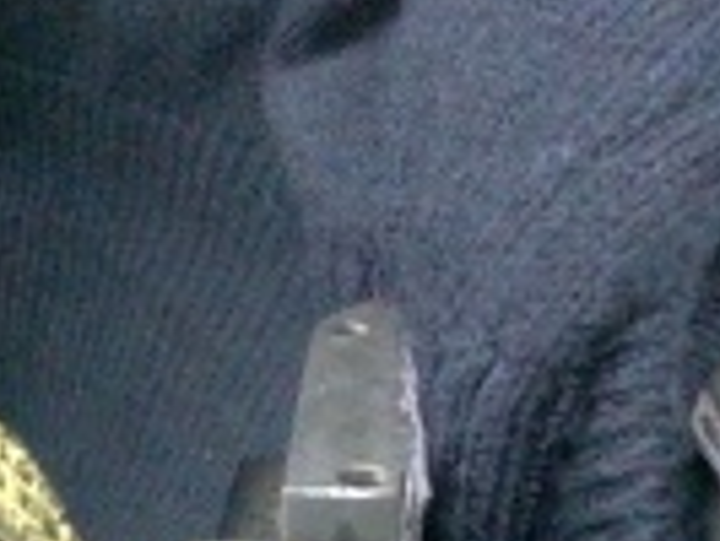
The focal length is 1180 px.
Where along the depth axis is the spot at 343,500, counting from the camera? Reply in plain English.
In camera coordinates, the spot at 343,500 has a depth of 2.9in.

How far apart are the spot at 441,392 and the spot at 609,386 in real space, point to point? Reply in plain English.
Between the spot at 441,392 and the spot at 609,386, the distance is 0.5in.

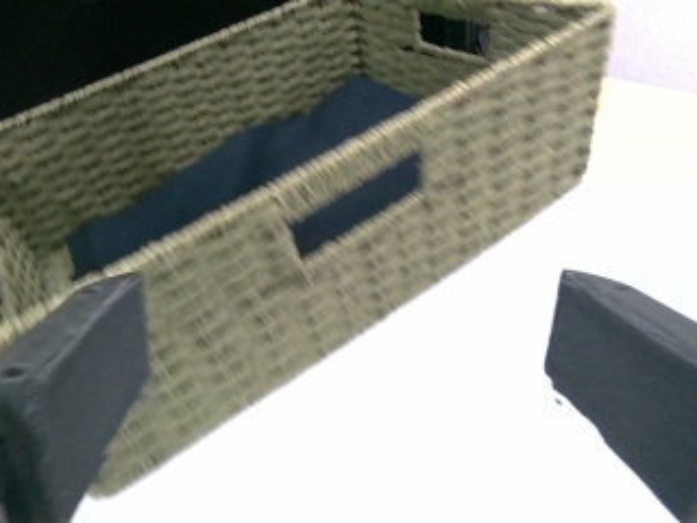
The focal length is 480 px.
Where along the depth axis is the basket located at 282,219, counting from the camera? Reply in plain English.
In camera coordinates, the basket located at 282,219 has a depth of 8.4in.

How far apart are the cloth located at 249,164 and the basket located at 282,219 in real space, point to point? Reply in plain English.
Between the cloth located at 249,164 and the basket located at 282,219, the distance is 9.2in.

